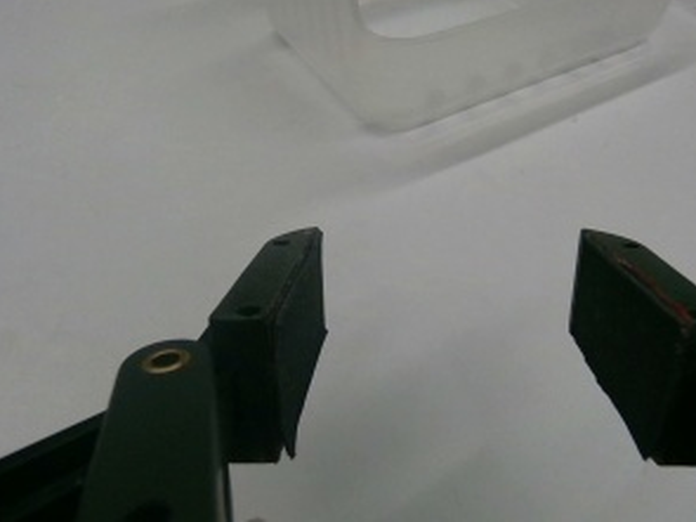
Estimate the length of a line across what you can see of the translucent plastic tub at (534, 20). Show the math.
Physical size ≈ 21.2 cm
Opposite edges: (286, 42), (640, 42)
Apparent size = 640 - 286 = 354 px
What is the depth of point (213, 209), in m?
0.206
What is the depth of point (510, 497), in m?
0.142
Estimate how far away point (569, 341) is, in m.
0.176
